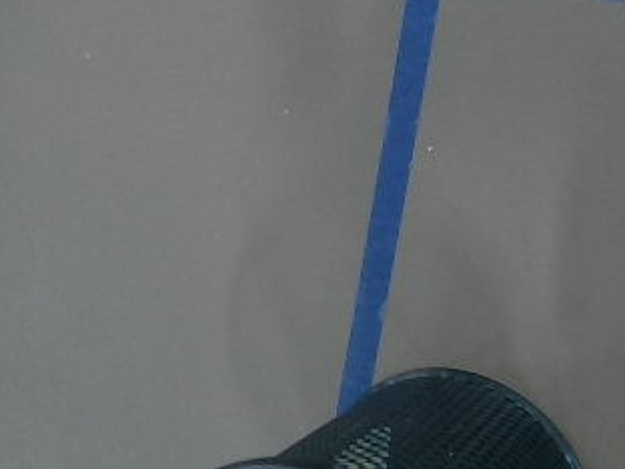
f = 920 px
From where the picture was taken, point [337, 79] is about 27.6 centimetres away.
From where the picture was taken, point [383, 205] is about 27.3 centimetres away.
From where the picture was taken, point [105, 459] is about 33.3 centimetres away.
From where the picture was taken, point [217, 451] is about 31.1 centimetres away.
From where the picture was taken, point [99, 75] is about 31.7 centimetres away.
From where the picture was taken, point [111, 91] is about 31.5 centimetres away.
